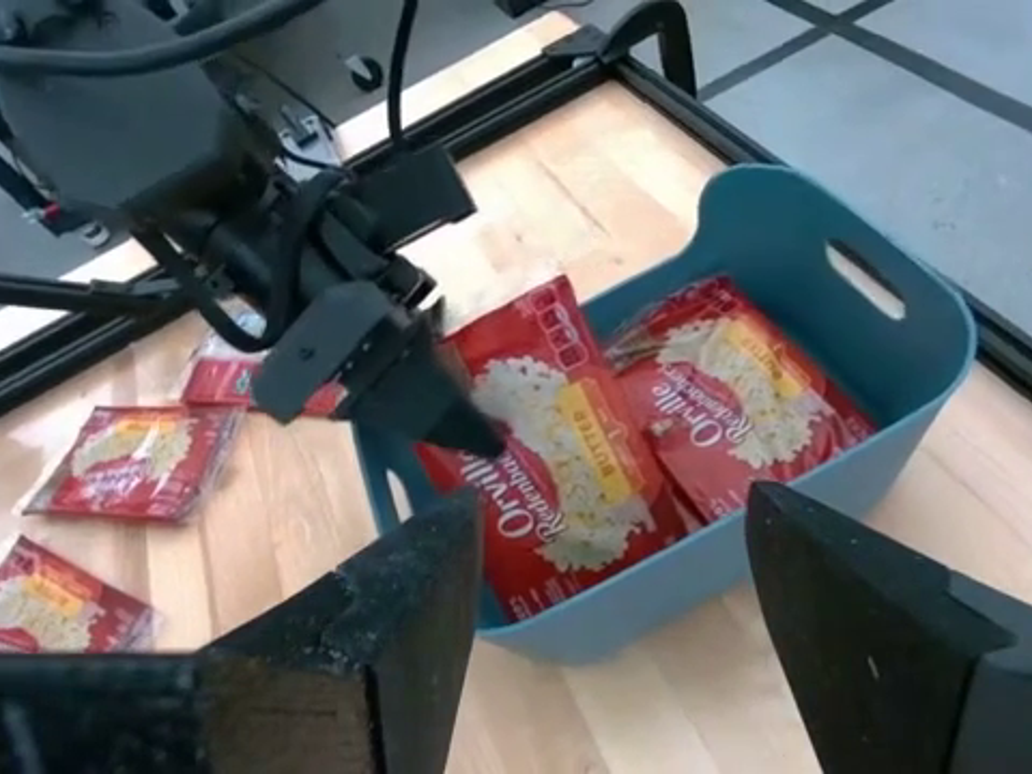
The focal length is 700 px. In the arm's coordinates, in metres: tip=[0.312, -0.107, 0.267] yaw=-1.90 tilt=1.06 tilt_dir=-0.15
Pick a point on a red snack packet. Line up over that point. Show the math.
Red snack packet: pixel (744, 411)
Spot straight below the gripper: below the picture
Error right in the picture ≈ 0.031 m
Error up in the picture ≈ 0.170 m
Picture right, in the arm's axes = (cos(yaw), sin(yaw)) = (cos(-1.90), sin(-1.90)) = (-0.323, -0.946)
Picture up, in the arm's axes = (-sin(yaw), cos(yaw)) = (0.946, -0.323)
Move = error right × picture right + error up × picture up = 0.031 × (-0.323, -0.946) + 0.170 × (0.946, -0.323) = (0.151, -0.084) m
Goal = tip + move = (0.312, -0.107) + (0.151, -0.084) = (0.463, -0.191) m
Length of the move = √(0.151² + (-0.084)²) = 0.173 m
Lined up to begin with (within 0.02 m)? 0.173 ≥ 0.02, so no
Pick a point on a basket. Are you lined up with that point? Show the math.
Basket: pixel (772, 222)
Spot straight below the gripper: below the picture
Error right in the picture ≈ 0.066 m
Error up in the picture ≈ 0.259 m
Picture right, in the arm's axes = (cos(yaw), sin(yaw)) = (cos(-1.90), sin(-1.90)) = (-0.323, -0.946)
Picture up, in the arm's axes = (-sin(yaw), cos(yaw)) = (0.946, -0.323)
Move = error right × picture right + error up × picture up = 0.066 × (-0.323, -0.946) + 0.259 × (0.946, -0.323) = (0.224, -0.146) m
Goal = tip + move = (0.312, -0.107) + (0.224, -0.146) = (0.536, -0.253) m
Length of the move = √(0.224² + (-0.146)²) = 0.267 m
Lined up (within 0.02 m)? 0.267 ≥ 0.02, so no
